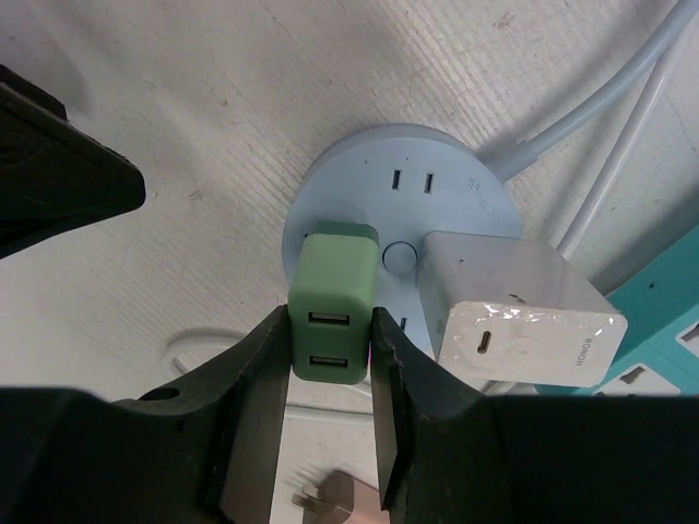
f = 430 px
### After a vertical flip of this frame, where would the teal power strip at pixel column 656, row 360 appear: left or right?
Right.

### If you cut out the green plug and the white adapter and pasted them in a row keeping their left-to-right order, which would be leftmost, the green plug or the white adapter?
The green plug.

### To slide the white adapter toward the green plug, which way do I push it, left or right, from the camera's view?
Left.

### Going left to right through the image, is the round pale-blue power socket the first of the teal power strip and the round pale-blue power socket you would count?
Yes.

